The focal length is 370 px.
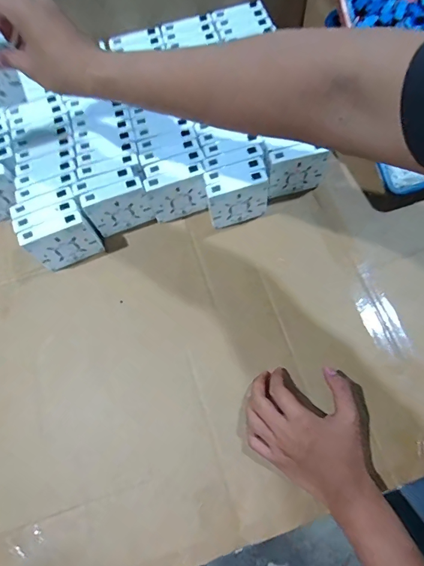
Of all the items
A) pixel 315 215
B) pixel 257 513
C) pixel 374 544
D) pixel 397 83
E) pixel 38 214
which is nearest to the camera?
pixel 397 83

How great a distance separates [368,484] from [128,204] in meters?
0.462

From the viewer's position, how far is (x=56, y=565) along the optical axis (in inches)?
16.74

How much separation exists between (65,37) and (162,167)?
178 millimetres

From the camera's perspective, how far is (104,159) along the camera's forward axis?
52.8 cm

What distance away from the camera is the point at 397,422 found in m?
0.458

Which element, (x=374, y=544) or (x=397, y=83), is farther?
(x=374, y=544)

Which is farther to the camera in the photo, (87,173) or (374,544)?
(87,173)

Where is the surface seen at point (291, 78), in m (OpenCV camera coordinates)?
(0.064, -0.163, 0.294)

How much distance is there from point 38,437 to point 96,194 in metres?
0.338

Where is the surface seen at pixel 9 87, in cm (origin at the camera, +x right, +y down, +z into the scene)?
(-25.0, -24.2, 47.5)

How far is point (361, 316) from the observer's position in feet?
1.685

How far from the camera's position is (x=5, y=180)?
55.1 cm

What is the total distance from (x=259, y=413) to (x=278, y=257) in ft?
0.755

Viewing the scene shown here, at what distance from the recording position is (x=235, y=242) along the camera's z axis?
0.558 meters

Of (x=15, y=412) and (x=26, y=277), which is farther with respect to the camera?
(x=26, y=277)

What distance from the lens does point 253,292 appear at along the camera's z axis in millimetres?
536

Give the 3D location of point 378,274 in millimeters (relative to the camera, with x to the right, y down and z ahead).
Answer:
(245, -12, 527)

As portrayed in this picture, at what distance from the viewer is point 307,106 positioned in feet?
0.971

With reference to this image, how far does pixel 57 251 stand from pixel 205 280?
0.214m

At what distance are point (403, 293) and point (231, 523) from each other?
38.1cm

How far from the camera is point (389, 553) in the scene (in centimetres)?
34.5

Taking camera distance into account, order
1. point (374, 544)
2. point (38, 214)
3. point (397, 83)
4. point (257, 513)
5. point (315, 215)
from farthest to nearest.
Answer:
point (315, 215) → point (38, 214) → point (257, 513) → point (374, 544) → point (397, 83)
